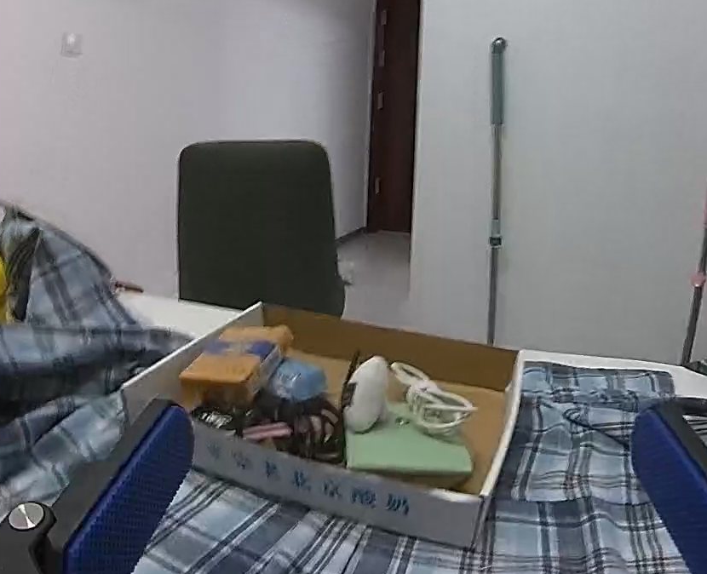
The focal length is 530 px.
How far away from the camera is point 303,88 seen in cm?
324.6

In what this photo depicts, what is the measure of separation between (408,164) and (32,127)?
3130 mm

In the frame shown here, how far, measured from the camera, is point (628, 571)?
0.221 meters

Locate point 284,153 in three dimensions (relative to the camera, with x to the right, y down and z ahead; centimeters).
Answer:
(-15.3, -28.8, 111.1)

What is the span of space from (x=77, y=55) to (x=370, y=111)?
291.4cm

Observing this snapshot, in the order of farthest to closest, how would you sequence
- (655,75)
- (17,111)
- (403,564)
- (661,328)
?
(17,111), (661,328), (655,75), (403,564)

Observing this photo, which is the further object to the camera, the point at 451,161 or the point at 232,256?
the point at 451,161

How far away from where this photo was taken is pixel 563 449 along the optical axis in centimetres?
34.1

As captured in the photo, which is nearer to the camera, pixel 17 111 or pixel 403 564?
pixel 403 564

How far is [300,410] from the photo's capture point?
34.8 centimetres

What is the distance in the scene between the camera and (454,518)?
249 millimetres

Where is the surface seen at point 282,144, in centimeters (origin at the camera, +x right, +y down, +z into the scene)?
(-16.0, -31.1, 111.7)

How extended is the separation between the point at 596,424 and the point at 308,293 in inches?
38.89

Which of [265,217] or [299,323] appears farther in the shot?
[265,217]

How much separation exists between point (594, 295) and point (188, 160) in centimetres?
110.8

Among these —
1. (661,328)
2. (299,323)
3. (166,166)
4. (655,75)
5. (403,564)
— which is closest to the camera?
(403,564)

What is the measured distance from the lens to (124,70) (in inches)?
74.49

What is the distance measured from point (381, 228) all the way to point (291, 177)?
11.095ft

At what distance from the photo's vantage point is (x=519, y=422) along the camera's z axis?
37.9 cm

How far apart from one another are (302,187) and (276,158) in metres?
0.090

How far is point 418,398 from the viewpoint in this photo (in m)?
0.344

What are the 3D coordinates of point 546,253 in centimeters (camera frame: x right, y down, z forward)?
(53.2, -9.0, 137.9)

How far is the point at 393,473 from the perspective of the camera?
0.919 ft
